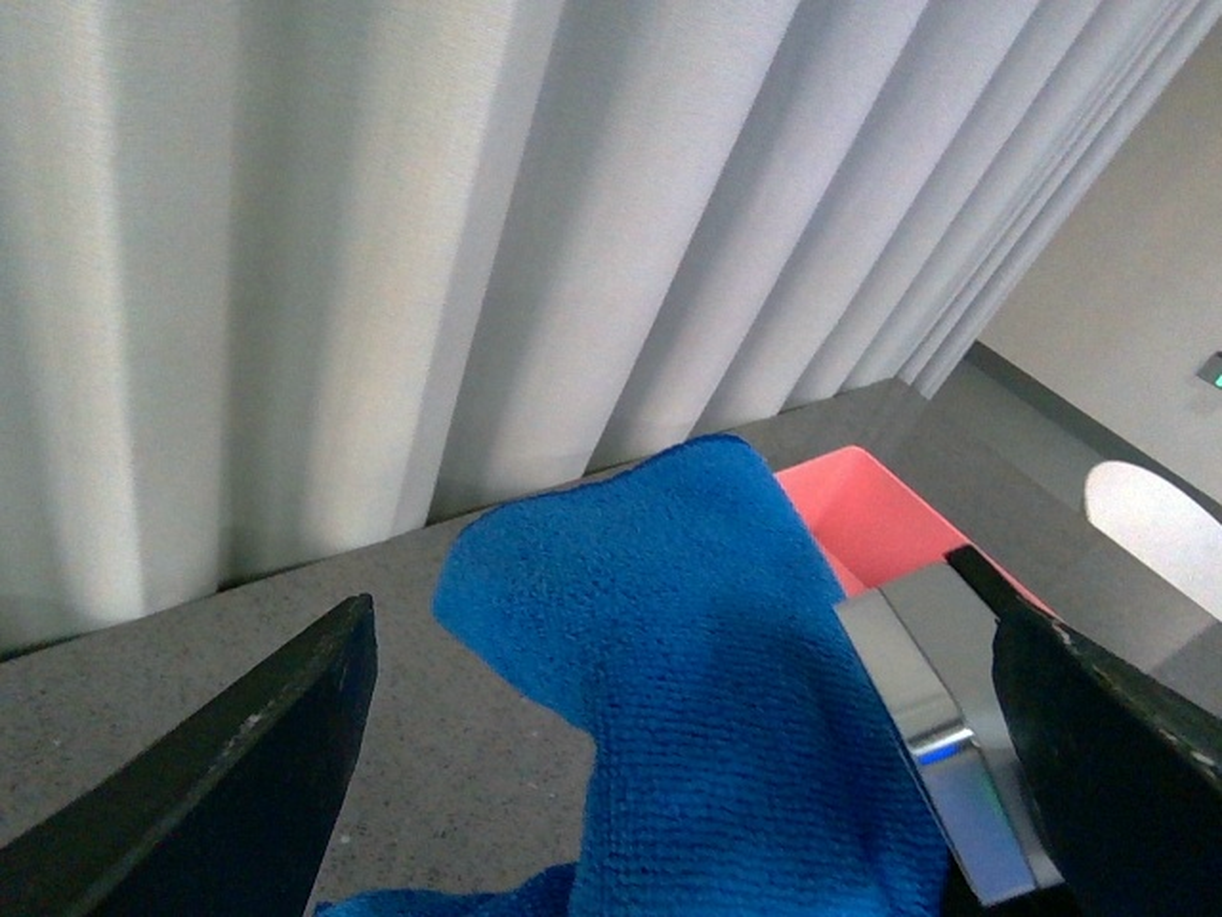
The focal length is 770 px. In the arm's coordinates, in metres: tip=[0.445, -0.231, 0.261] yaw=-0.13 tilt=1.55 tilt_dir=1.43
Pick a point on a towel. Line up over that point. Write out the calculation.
Towel: pixel (655, 600)
Spot straight below the gripper: (599, 803)
Gap right in the image: about 0.009 m
Gap up in the image: about 0.042 m
Image right, in the arm's axes = (cos(yaw), sin(yaw)) = (cos(-0.13), sin(-0.13)) = (0.992, -0.130)
Image up, in the arm's axes = (-sin(yaw), cos(yaw)) = (0.130, 0.992)
Move = gap right * image right + gap up * image up = 0.009 * (0.992, -0.130) + 0.042 * (0.130, 0.992) = (0.014, 0.040) m
Target = tip + move = (0.445, -0.231) + (0.014, 0.040) = (0.459, -0.191) m
Distance to move = sqrt(0.014^2 + 0.040^2) = 0.042 m
Lined up before moving (within 0.02 m)? 0.042 >= 0.02, so no
